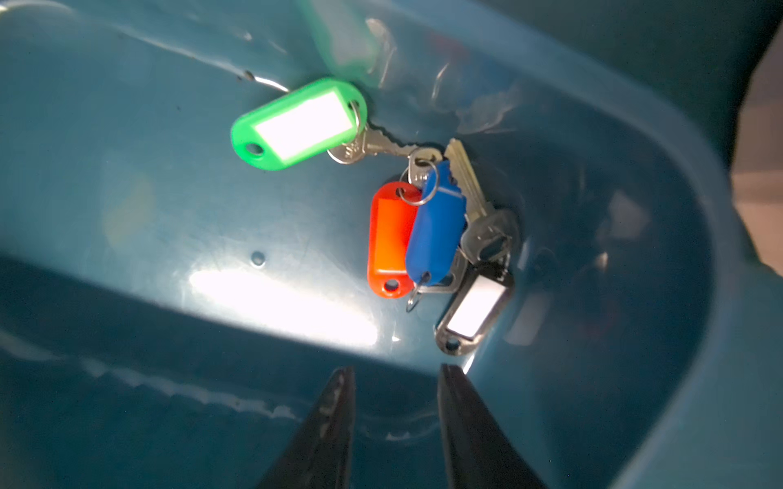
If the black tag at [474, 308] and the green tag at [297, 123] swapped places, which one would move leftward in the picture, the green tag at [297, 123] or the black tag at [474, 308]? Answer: the black tag
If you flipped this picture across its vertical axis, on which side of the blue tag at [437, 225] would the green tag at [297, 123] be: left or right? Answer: right
